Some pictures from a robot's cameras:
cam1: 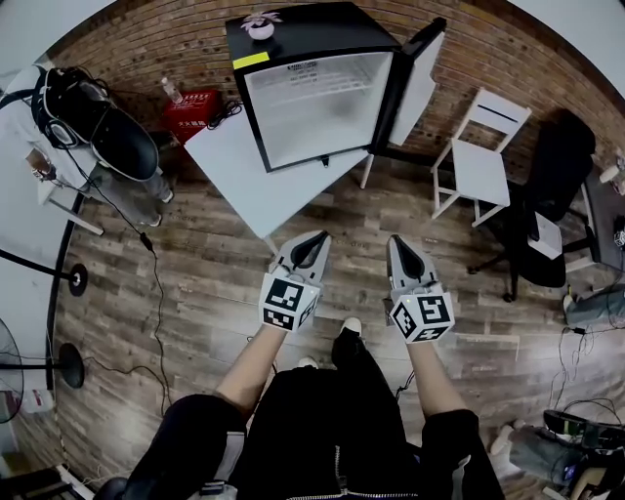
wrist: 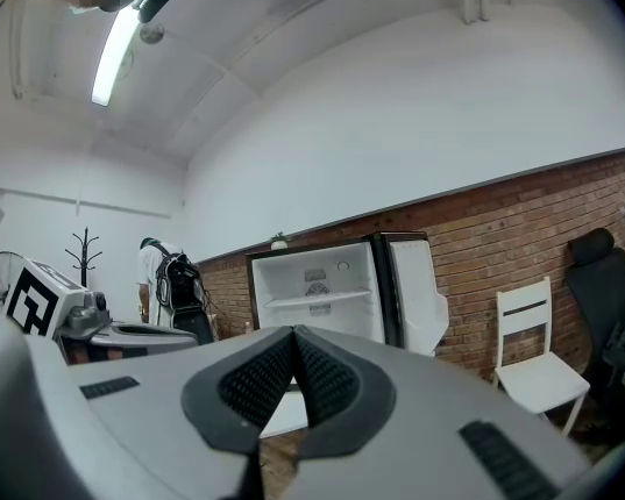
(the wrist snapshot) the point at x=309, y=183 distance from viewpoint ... 46.8 inches
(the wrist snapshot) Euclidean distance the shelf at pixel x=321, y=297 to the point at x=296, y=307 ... 7.0 inches
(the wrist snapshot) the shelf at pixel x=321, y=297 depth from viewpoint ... 23.7 inches
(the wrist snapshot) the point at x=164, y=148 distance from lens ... 75.3 inches
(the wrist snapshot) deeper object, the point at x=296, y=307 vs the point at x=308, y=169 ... the point at x=308, y=169
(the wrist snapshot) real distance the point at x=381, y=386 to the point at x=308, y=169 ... 51.5 inches
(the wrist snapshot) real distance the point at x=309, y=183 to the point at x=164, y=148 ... 102.7 inches
